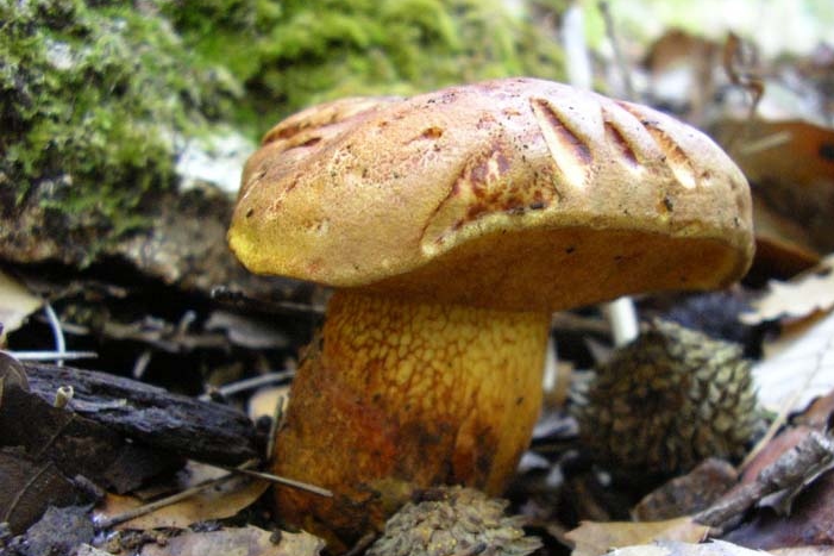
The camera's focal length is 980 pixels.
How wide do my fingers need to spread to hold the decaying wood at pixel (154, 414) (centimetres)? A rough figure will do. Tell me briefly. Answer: 1 cm, roughly.
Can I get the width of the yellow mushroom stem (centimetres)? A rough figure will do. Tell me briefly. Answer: 4 cm
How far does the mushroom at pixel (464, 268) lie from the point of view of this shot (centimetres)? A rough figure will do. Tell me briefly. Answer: Depth: 14 cm.
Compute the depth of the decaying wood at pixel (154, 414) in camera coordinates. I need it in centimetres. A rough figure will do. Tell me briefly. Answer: The camera is 16 cm from the decaying wood at pixel (154, 414).
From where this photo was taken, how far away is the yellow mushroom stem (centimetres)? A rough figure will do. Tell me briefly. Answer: Estimated at 16 cm.
